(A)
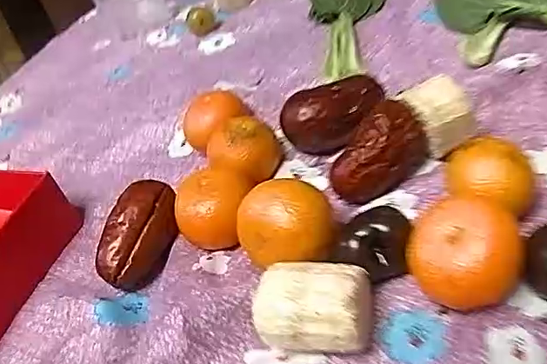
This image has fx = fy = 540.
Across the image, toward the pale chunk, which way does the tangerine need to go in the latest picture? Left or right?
left
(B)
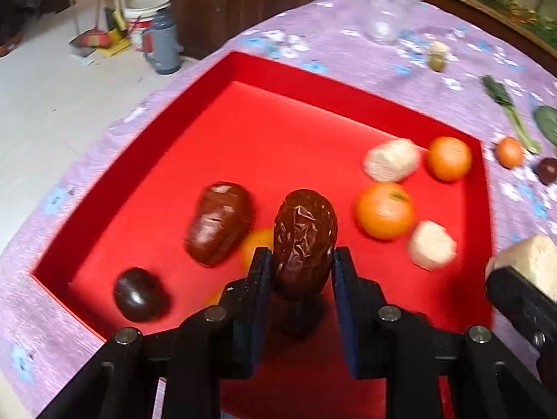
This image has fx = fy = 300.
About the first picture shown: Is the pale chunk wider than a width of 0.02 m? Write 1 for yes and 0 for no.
1
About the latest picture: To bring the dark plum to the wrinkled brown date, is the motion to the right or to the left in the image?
right
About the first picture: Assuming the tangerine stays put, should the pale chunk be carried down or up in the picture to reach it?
up
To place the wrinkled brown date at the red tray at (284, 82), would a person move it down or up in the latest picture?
up
